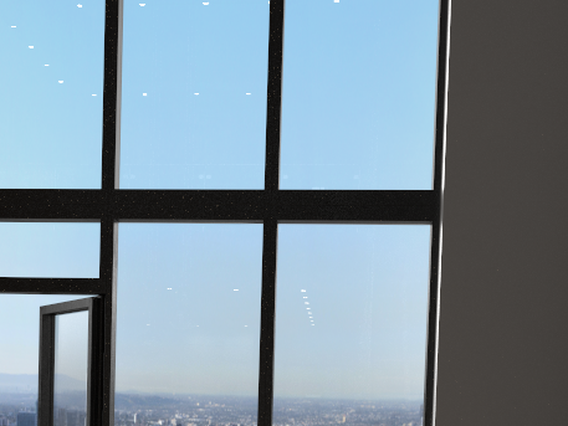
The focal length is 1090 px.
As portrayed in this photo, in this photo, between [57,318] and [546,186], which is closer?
[546,186]

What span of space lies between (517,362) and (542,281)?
407 mm

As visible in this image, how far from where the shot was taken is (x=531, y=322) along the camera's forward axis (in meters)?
5.43

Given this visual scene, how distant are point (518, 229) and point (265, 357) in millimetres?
1394

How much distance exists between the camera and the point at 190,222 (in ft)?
19.3

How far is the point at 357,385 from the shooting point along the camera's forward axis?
568 cm

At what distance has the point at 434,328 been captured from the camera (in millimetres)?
5609

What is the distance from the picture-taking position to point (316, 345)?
5729 millimetres

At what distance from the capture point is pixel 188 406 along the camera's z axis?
5.71m

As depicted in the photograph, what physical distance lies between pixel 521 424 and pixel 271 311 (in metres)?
1.38

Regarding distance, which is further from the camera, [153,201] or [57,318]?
[57,318]

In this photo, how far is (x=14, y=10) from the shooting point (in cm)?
611

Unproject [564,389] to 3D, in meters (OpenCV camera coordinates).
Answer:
(1.37, 0.86, 5.37)

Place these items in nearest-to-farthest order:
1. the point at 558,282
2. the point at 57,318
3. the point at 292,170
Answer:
the point at 558,282
the point at 292,170
the point at 57,318

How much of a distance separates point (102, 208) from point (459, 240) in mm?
1838

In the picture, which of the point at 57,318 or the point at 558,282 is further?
the point at 57,318

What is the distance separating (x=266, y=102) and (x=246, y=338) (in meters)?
1.23

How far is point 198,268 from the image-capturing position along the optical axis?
19.1 feet

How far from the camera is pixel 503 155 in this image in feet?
18.3

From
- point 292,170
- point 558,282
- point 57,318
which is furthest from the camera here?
point 57,318

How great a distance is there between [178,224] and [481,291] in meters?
1.61

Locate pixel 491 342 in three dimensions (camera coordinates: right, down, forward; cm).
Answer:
(102, 63, 542)

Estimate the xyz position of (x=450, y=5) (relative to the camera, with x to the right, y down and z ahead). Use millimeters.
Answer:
(798, -973, 5722)
